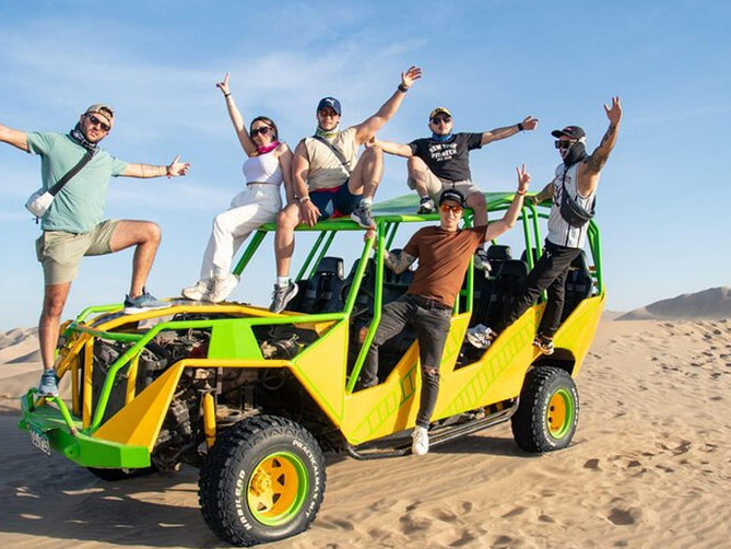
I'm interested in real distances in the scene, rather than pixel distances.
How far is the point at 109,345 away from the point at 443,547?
100 inches

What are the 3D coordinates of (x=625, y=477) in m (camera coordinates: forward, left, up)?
(6.21, -2.11, -1.64)

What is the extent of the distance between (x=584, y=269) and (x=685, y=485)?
2216 mm

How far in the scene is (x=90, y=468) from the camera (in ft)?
20.5

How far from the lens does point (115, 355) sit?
16.2ft

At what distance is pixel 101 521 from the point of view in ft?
17.4

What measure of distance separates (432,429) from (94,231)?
3032 millimetres

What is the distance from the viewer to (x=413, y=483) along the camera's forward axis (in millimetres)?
6020

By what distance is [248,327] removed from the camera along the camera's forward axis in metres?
4.77

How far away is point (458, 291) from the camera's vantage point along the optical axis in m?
5.73

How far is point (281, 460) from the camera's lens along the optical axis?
15.5 feet

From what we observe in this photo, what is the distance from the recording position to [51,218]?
5448mm

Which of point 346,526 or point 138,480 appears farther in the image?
point 138,480

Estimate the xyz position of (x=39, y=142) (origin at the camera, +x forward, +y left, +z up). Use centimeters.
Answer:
(540, 232, 94)

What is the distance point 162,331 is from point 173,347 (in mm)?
325

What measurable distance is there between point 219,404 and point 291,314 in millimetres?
803

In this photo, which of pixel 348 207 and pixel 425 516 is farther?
pixel 348 207

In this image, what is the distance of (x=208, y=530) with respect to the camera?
4876mm

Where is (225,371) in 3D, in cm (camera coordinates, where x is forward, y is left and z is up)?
(510, 94, -65)

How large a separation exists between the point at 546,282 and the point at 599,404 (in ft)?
12.9
